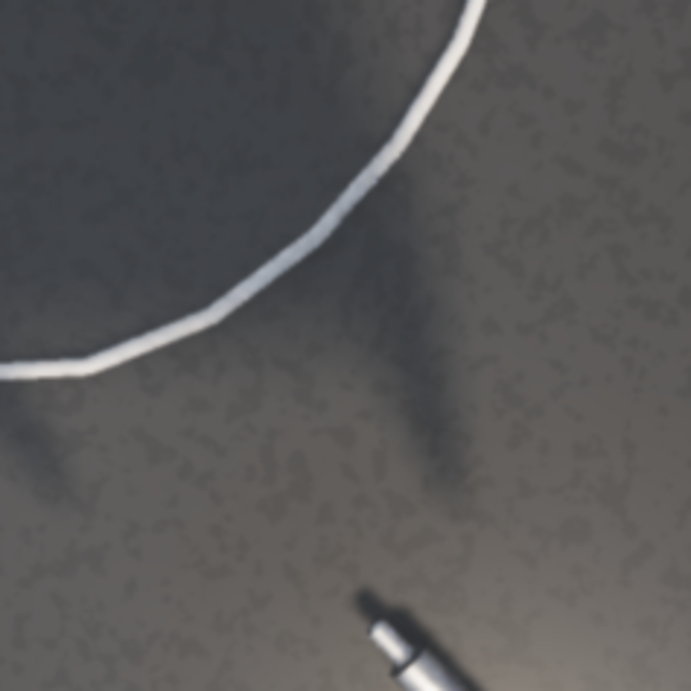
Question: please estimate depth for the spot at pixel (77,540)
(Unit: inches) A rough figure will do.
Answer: 5 in.

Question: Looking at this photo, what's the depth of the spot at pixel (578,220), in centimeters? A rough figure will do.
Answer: 15 cm.

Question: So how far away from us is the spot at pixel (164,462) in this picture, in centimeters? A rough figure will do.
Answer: 14 cm.

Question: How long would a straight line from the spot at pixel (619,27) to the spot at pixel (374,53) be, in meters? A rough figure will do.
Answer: 0.05 m.

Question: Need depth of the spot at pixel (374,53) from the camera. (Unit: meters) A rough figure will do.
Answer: 0.16 m.

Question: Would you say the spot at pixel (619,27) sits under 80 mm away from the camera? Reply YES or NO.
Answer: NO.

